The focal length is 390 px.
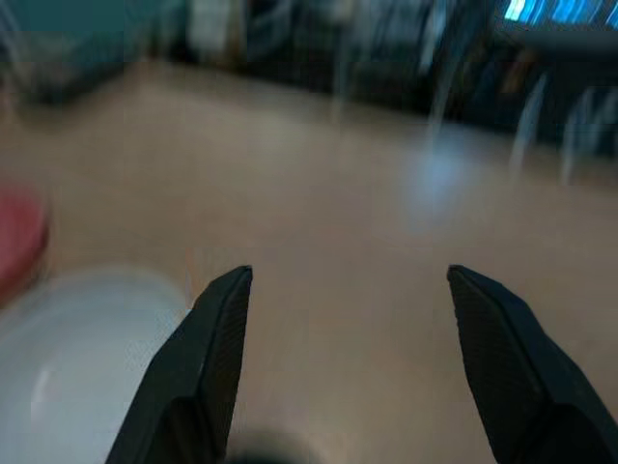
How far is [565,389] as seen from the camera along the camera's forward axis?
6.4 centimetres

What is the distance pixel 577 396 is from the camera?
6.3cm

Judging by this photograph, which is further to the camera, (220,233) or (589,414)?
(220,233)

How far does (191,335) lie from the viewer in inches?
2.92

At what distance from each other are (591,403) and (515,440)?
0.017 m

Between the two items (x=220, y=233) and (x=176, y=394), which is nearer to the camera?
(x=176, y=394)

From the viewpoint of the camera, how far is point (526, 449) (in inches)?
2.75

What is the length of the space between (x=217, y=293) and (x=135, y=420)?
0.104ft

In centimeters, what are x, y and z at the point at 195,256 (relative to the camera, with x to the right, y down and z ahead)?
(-10.2, 2.7, 35.3)

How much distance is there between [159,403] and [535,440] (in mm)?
64

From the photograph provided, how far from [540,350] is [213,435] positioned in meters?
0.061

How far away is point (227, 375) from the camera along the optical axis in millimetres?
80

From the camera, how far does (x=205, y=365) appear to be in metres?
0.068

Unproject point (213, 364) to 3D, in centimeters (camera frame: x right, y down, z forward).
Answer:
(-1.8, 2.5, 7.2)

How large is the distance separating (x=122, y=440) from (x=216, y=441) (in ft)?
0.064

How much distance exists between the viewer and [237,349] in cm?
8.9

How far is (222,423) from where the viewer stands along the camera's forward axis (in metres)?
0.077

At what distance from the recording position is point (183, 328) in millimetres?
77

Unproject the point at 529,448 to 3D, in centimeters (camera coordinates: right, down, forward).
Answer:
(3.9, 3.9, 6.9)
